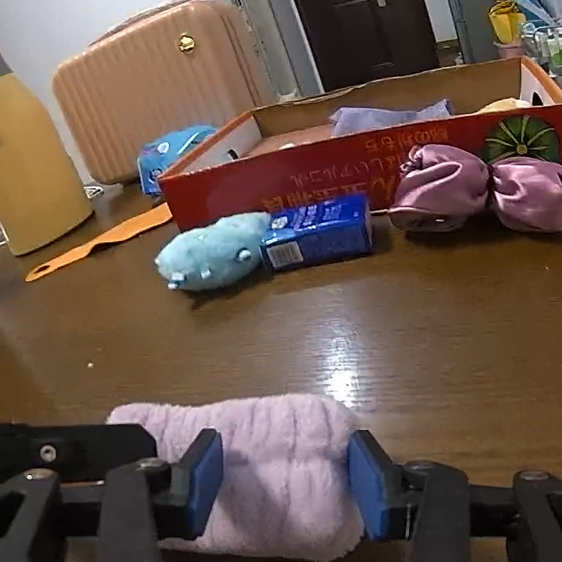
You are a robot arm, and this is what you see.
Question: Measured from the camera, what are the coordinates of the yellow thermos jug along x right, y down, z forward? Please use meters.
Answer: (-0.350, -0.220, 0.588)

Question: Estimate the offset from the camera to the blue plush toy in meters, expressed along x right, y down, z forward.
Answer: (-0.050, -0.040, 0.340)

Question: Measured from the camera, what are the coordinates of the blue tissue pack along x right, y down, z forward? Please use meters.
Answer: (0.021, -0.055, 0.333)

